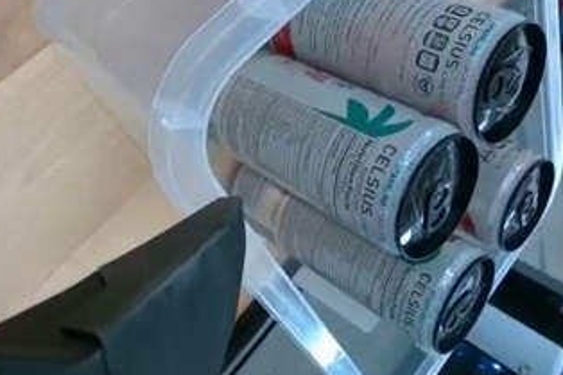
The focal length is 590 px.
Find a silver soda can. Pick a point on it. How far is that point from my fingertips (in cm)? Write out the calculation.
Where the fingertips would meet: at (402, 222), depth ≈ 10.9 cm
Silver soda can: at (425, 296), depth ≈ 27.2 cm
Ahead = object depth - fingertip depth = 27.2 - 10.9 = 16.3 cm
Right of the fingertips ≈ 2.7 cm
Down from the fingertips ≈ 6.3 cm
Distance = √(ahead² + right² + down²) = √(16.3² + 2.7² + 6.3²) = 17.7 cm
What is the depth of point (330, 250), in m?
0.303
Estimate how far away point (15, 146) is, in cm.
25.9
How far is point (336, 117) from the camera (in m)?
0.241
